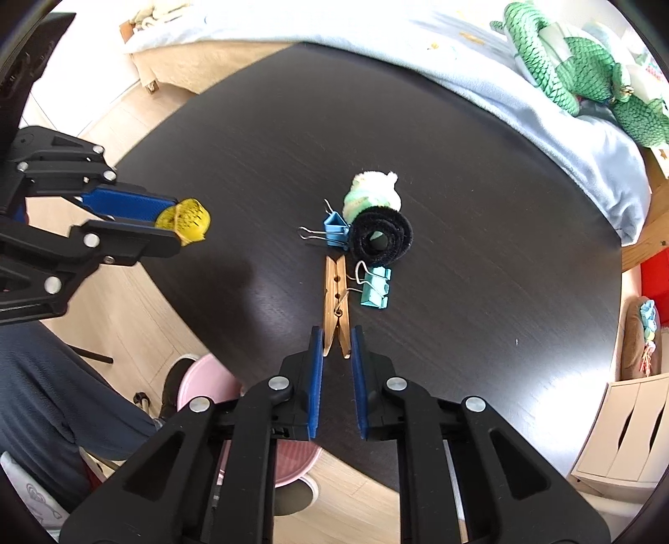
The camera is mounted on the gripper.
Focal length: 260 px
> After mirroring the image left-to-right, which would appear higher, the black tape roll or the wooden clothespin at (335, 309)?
the black tape roll
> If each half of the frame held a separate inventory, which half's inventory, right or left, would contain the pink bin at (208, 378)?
left
